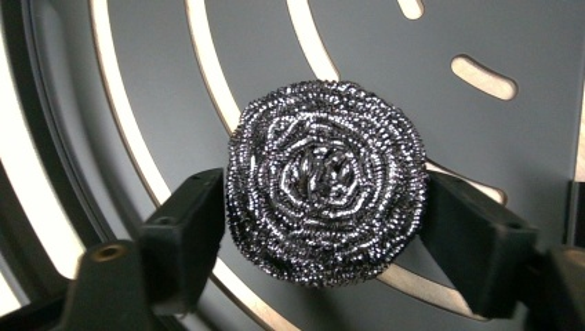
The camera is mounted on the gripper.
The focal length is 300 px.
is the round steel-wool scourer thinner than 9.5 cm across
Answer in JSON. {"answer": true}
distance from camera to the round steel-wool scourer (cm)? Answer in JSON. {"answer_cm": 6.8}
